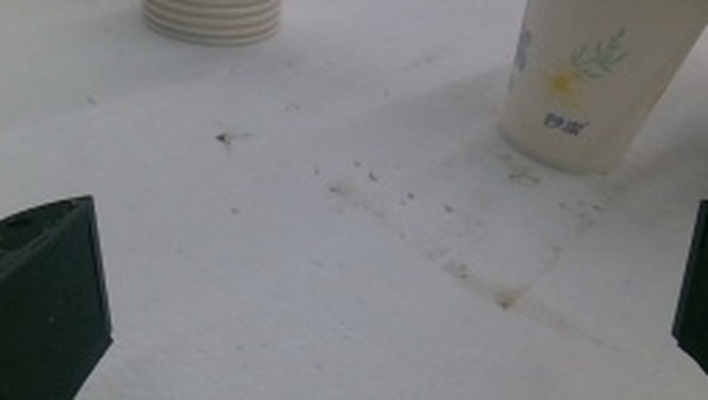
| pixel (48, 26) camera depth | 28.8 centimeters |
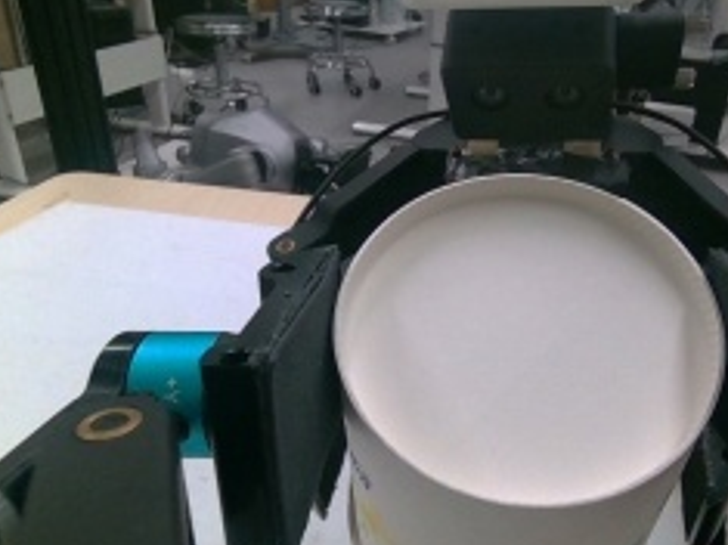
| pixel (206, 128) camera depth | 211.0 centimeters |
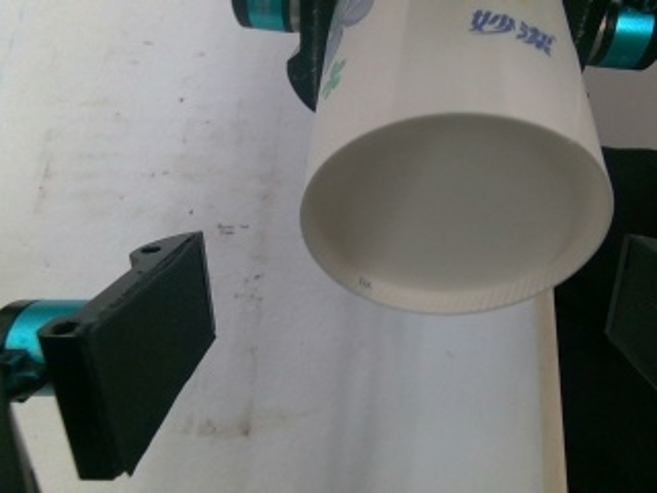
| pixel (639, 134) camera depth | 92.3 centimeters |
